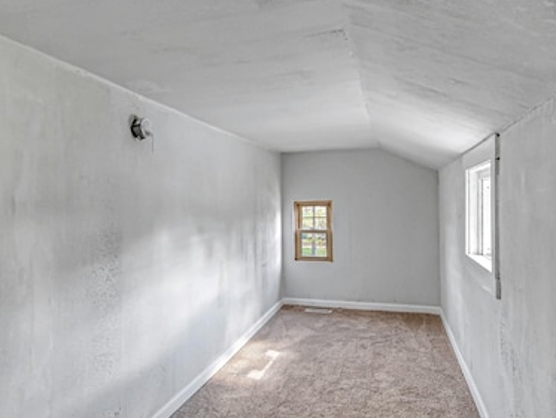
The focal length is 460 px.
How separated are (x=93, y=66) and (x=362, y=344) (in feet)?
12.9

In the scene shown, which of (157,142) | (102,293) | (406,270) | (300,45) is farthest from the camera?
(406,270)

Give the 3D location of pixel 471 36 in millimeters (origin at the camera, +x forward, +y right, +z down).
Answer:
(1510, 613, -551)

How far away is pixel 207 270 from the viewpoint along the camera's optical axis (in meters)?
3.98

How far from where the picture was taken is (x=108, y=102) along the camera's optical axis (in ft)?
8.29

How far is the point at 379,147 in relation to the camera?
6133 millimetres

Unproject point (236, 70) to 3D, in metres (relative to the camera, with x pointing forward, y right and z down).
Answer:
(2.36, -0.22, -0.72)

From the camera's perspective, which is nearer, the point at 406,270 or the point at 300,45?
the point at 300,45

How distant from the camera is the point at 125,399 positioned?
2.69 meters

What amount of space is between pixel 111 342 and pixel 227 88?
164 centimetres

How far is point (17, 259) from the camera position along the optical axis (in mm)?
1895

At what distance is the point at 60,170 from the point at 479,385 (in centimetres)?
323

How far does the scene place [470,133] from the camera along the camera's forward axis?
3145 millimetres

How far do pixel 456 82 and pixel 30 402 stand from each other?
2.40 m

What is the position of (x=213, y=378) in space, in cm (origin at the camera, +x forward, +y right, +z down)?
(394, -57, 147)

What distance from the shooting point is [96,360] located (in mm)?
2421

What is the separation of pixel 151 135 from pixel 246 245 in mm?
2389

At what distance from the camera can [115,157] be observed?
2.60 meters

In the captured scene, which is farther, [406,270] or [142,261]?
[406,270]

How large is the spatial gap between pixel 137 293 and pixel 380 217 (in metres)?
4.32

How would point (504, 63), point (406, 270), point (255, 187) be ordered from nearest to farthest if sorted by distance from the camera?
point (504, 63)
point (255, 187)
point (406, 270)

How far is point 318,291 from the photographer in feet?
21.8

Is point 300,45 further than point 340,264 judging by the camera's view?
No
